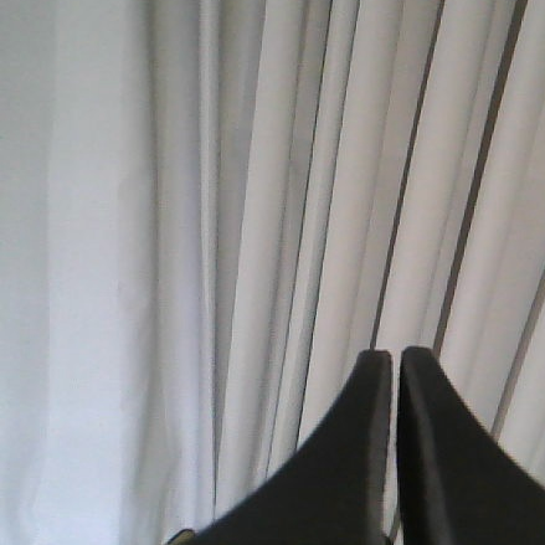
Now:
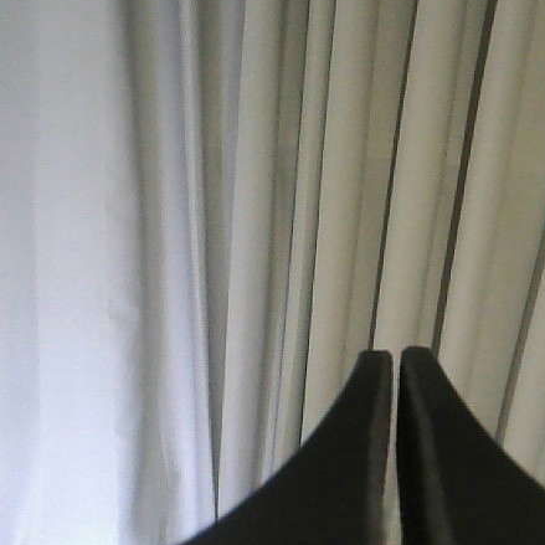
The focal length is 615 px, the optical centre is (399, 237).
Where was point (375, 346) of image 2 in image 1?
[377, 346]
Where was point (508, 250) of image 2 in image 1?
[518, 254]
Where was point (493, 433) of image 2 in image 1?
[491, 429]
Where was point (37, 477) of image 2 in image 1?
[45, 452]
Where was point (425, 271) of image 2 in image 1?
[434, 271]
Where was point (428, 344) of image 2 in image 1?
[430, 345]
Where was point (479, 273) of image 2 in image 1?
[488, 277]
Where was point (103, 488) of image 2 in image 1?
[109, 466]
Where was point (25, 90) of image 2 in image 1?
[40, 73]
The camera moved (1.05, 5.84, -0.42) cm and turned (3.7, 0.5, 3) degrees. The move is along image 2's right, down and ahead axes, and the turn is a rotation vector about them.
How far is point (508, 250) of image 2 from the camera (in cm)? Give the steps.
Same point in image 1: (518, 254)
Lens distortion: small
Corrected for the turn = (518, 254) rotated by (-3.7, -0.5, -3) degrees = (515, 288)
Parallax in y = 288 − 250 = 38 px
Pixels from centre = 288 − 237 = 51 px
Depth = (focal length × move down − pixels from centre × move ahead) ÷ parallax = (615 × 5.84 − 51 × (-0.42)) ÷ 38 = (3591.6 − (-21.42)) ÷ 38 = 3613.02 ÷ 38 = 95.1 cm
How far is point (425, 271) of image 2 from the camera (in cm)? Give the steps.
Same point in image 1: (434, 271)
Lens distortion: small
Corrected for the turn = (434, 271) rotated by (-3.7, -0.5, -3) degrees = (432, 309)
Parallax in y = 309 − 271 = 38 px
Pixels from centre = 309 − 237 = 72 px
Depth = (focal length × move down − pixels from centre × move ahead) ÷ parallax = (615 × 5.84 − 72 × (-0.42)) ÷ 38 = (3591.6 − (-30.24)) ÷ 38 = 3621.84 ÷ 38 = 95.3 cm
